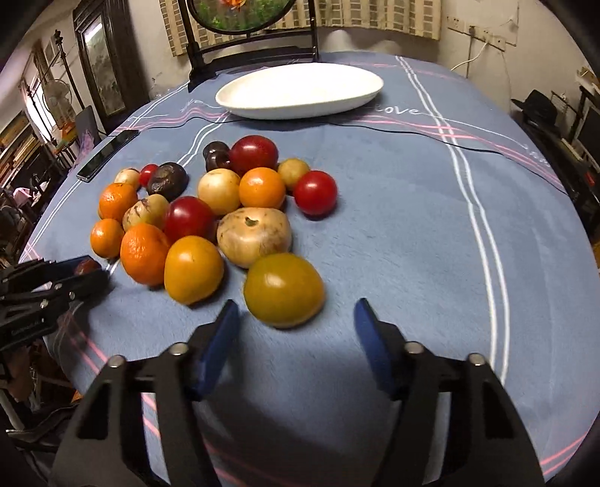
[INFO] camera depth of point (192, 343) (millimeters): 77
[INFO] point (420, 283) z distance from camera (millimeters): 125
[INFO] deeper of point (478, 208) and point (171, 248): point (478, 208)
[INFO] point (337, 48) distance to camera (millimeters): 829
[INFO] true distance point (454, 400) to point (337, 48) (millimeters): 1300
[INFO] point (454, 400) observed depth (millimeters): 53
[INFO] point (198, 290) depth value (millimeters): 121
